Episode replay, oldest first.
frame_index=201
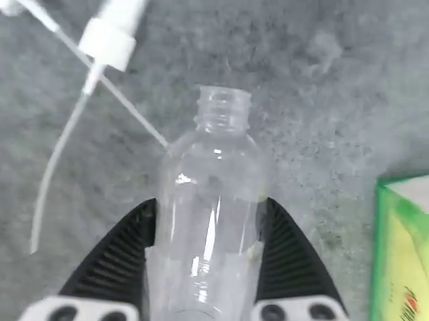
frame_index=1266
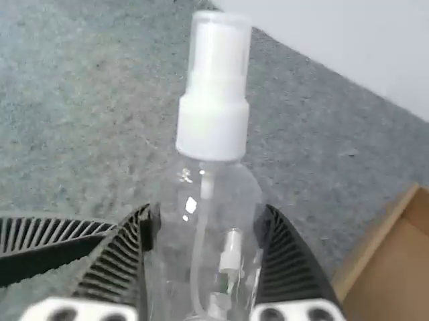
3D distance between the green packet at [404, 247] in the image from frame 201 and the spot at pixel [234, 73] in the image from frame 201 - 0.146 metres.
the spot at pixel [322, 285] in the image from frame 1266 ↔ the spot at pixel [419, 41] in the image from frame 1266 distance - 0.476 metres.
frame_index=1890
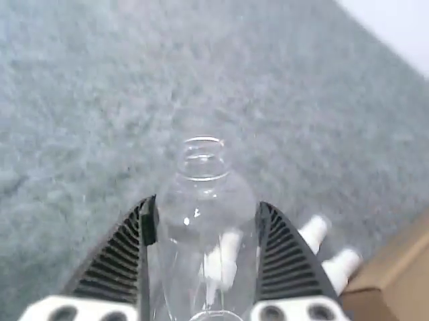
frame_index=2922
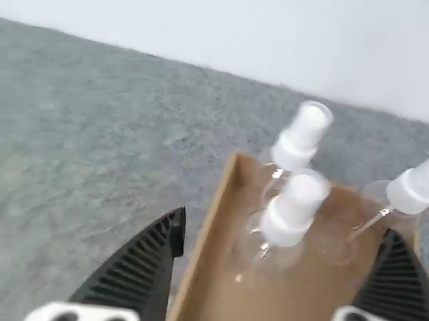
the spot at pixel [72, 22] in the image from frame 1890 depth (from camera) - 0.326 metres.
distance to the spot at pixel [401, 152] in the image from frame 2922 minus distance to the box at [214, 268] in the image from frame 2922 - 0.098 metres.
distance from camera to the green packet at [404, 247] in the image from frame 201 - 0.183 metres.
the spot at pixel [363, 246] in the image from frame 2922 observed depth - 0.297 metres.
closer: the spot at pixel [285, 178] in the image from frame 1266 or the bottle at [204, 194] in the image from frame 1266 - The bottle at [204, 194] in the image from frame 1266.
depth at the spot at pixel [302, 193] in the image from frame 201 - 0.202 metres.
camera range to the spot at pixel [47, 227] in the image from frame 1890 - 0.222 metres.
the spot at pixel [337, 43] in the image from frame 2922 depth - 0.348 metres.
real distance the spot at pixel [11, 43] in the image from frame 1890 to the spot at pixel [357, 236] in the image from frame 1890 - 0.376 metres.
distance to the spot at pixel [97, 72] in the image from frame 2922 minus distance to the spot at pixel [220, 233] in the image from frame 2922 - 0.107 metres.
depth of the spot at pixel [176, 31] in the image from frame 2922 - 0.388 metres.
